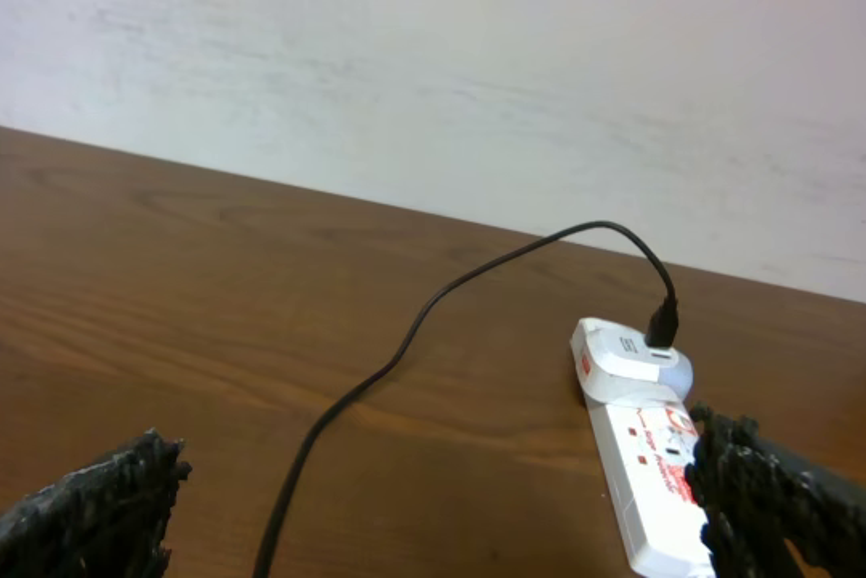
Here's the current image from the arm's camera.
sideways alignment to the white power strip seen at (634, 376) (cm; positive means right): +13.3
